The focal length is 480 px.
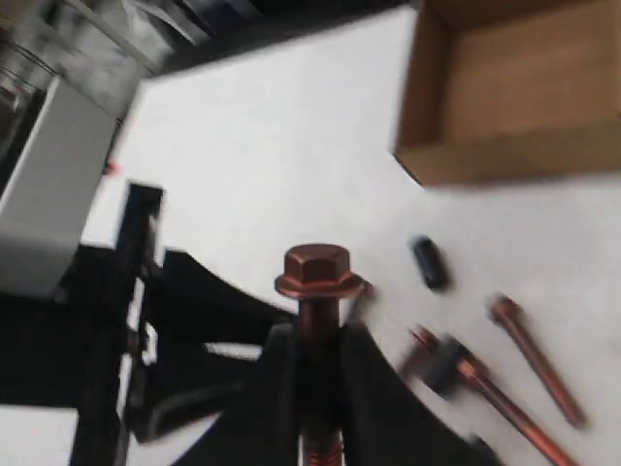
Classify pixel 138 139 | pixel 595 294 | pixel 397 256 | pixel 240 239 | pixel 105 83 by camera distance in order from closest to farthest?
pixel 595 294 → pixel 397 256 → pixel 240 239 → pixel 138 139 → pixel 105 83

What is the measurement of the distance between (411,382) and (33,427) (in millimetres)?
407

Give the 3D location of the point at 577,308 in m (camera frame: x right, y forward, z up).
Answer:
(0.140, 0.257, -0.051)

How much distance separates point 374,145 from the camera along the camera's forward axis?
376 mm

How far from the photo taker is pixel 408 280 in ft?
1.046

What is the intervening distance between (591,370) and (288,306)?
205 millimetres

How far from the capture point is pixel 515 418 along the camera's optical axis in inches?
9.92

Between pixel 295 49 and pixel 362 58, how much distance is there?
3.70 inches

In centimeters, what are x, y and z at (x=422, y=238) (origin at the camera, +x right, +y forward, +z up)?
(7.1, 32.0, -1.7)

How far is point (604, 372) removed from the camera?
0.788 ft

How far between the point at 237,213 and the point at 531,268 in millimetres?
258

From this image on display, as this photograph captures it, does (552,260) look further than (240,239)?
No

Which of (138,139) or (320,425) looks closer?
(320,425)

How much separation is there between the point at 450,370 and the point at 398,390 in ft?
0.699

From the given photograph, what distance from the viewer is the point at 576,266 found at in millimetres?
265

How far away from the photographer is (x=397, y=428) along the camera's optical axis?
0.235ft

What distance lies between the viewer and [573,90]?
310 mm

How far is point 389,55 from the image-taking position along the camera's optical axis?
0.409m

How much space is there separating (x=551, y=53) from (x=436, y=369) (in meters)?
0.227

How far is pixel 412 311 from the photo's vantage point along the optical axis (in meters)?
0.309

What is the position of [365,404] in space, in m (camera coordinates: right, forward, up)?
(0.008, 0.079, -0.032)

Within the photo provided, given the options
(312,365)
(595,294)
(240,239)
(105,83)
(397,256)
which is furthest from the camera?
(105,83)

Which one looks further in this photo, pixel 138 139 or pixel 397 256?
pixel 138 139
